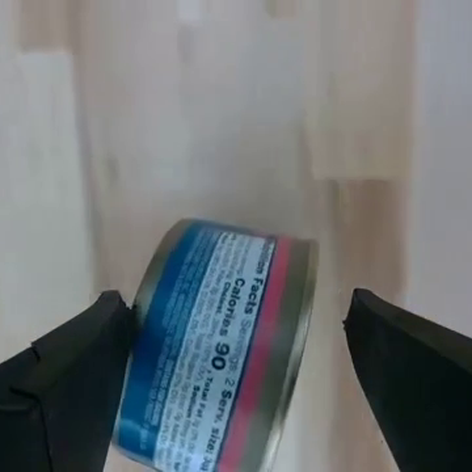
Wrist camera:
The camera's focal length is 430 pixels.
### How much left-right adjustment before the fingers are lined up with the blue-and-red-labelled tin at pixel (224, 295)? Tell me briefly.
Approximately 0.004 meters to the left.

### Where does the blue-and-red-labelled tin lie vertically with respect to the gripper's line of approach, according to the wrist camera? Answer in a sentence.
Go 0.009 meters up.

